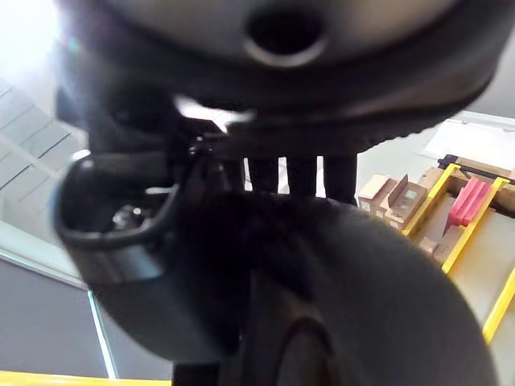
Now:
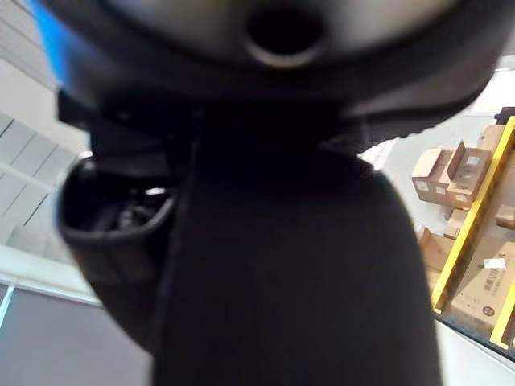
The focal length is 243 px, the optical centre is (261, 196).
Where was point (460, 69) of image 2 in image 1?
on the gripper
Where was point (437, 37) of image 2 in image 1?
on the gripper
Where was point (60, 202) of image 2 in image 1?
on the gripper
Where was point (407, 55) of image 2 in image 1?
on the gripper
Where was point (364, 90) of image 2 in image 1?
on the gripper
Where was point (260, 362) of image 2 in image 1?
out of view
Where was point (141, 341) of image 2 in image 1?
on the gripper
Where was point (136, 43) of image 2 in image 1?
on the gripper
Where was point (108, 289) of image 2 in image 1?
on the gripper
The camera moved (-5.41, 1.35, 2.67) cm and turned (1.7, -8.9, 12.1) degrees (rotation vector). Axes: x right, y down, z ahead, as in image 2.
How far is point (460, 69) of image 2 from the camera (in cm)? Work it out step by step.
In image 1: it moves with the camera, so can't triangulate
Depth ≈ 5.1 cm
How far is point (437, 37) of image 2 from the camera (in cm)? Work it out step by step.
In image 1: it moves with the camera, so can't triangulate
Depth ≈ 4.7 cm
